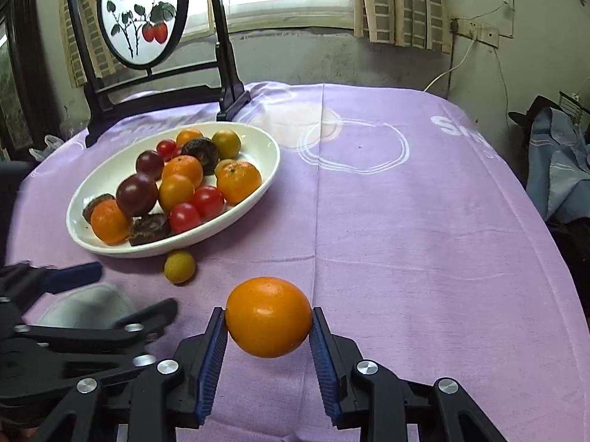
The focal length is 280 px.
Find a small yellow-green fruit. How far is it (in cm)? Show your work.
Location: (179, 267)
Edges: (172, 252), (186, 282)
Apparent span = √((186 - 172)² + (282 - 252)²) = 33 px
Actual span ≈ 2.6 cm
Distance = focal length × actual span / apparent span = 280 × 2.6 / 33 = 22.1 cm
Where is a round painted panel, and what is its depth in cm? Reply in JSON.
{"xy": [141, 24], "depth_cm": 35.8}
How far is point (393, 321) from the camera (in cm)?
16.9
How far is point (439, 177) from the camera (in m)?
0.266
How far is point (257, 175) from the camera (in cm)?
25.2
